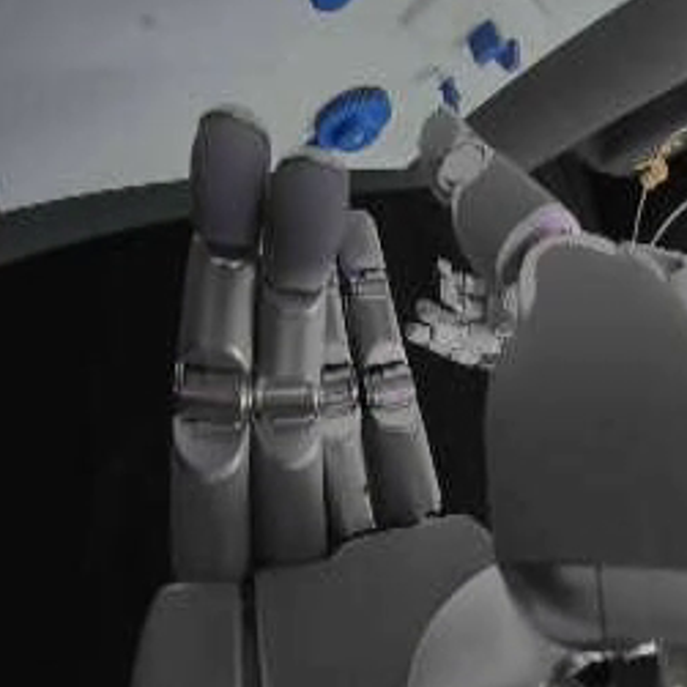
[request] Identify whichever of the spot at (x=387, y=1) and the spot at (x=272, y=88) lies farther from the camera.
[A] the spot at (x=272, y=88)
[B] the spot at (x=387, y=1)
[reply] A
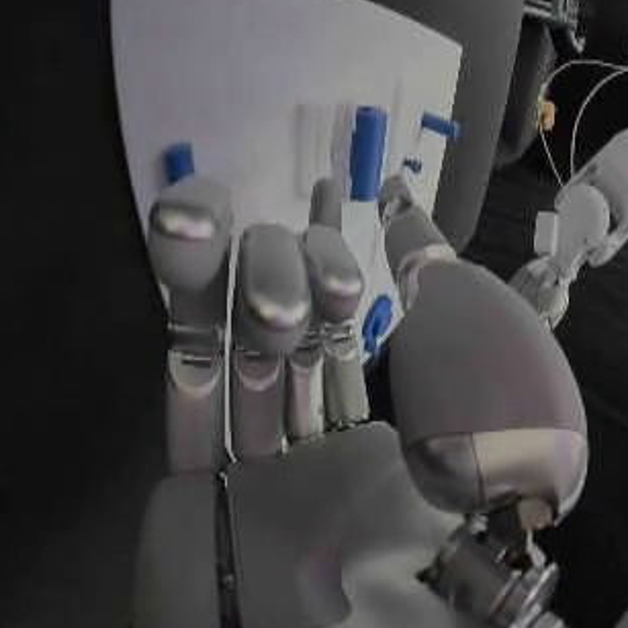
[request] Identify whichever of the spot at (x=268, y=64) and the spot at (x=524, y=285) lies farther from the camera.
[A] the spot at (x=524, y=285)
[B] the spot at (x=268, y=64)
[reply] A
